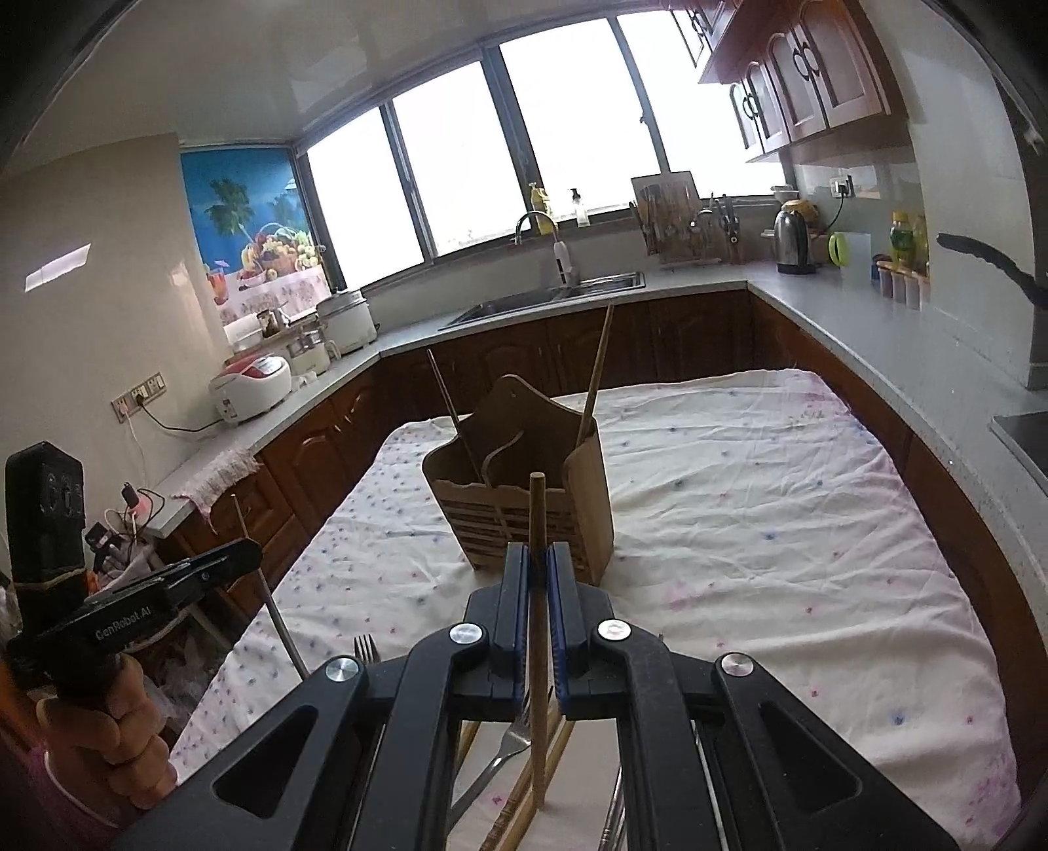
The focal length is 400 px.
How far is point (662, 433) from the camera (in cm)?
54.3
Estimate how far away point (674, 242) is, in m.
1.398
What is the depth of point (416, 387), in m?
1.598
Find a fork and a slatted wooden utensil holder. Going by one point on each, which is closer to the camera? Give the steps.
Fork: pixel (515, 743), depth ≈ 23.6 cm
Slatted wooden utensil holder: pixel (518, 433), depth ≈ 36.3 cm
Compare the depths: 23.6 < 36.3
Answer: fork
